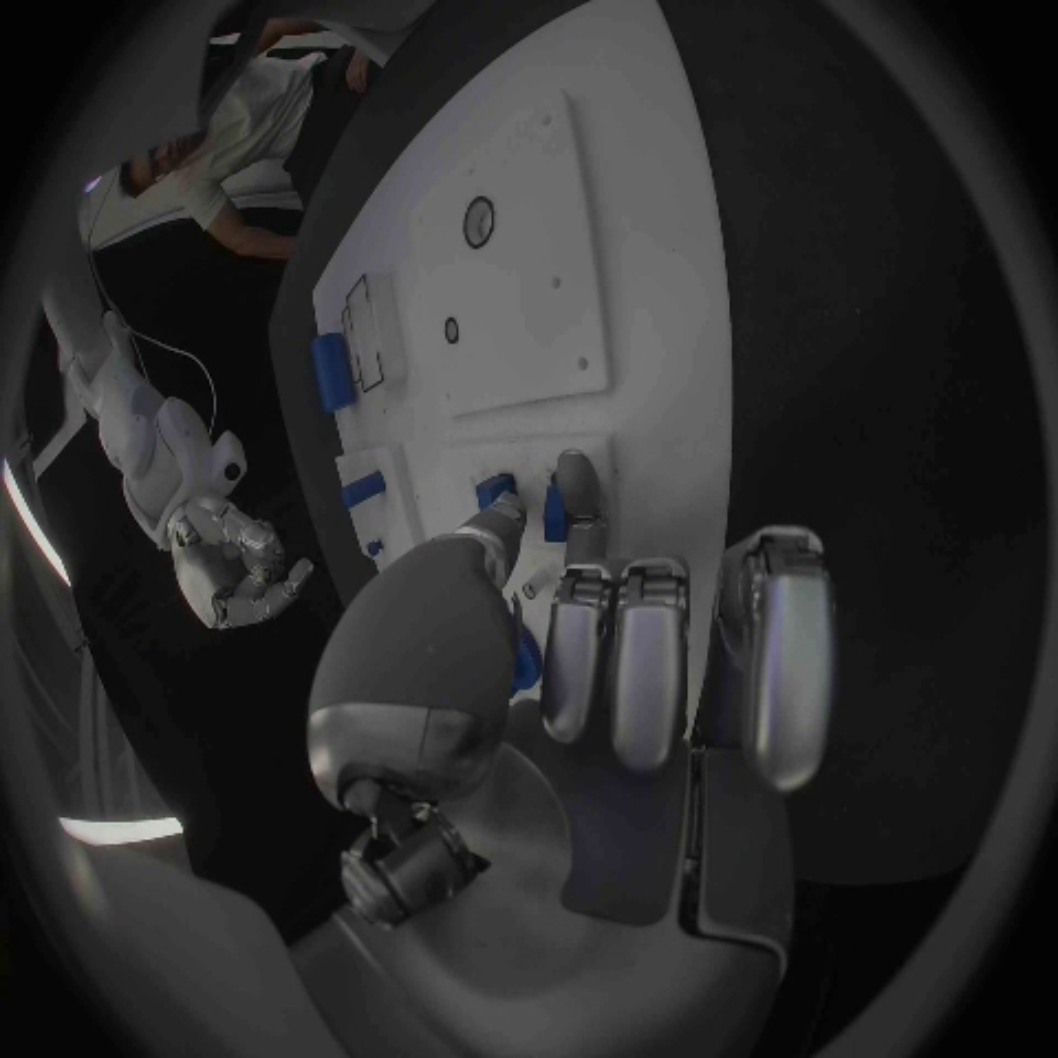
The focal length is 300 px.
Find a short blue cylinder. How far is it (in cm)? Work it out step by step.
Location: (329, 351)
Opposite edges: (326, 334), (339, 405)
Size in pixels = √((339 - 326)² + (405 - 334)²) = 72 px
True size ≈ 5.7 cm
Distance = focal length × true size / size in pixels = 300 × 5.7 / 72 = 23.8 cm
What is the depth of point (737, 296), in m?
0.078
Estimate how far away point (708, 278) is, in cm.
7.9
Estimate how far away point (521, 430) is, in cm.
15.4
